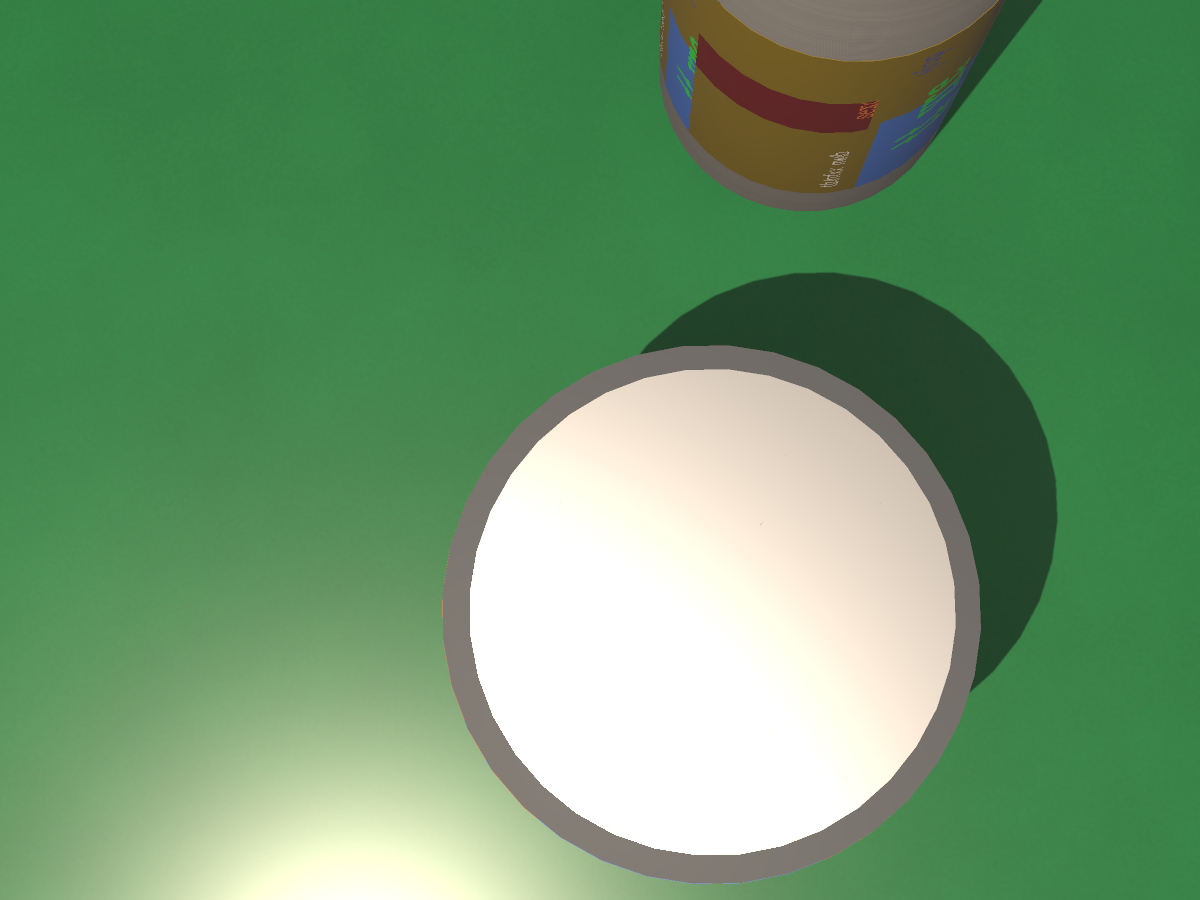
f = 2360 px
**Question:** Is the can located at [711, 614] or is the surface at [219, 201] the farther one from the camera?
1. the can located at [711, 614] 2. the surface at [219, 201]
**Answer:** 2

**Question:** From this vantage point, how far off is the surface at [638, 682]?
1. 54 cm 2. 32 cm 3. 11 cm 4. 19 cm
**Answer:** 2

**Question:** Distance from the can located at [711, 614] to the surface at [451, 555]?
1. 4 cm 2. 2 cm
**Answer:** 1

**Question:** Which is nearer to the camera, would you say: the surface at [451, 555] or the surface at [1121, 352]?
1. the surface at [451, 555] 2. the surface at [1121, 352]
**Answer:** 1

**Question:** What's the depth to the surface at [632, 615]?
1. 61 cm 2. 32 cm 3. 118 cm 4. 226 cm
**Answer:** 2

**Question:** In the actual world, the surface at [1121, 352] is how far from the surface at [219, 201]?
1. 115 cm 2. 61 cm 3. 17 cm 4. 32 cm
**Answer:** 3

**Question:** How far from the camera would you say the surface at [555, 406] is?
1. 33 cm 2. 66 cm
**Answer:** 1

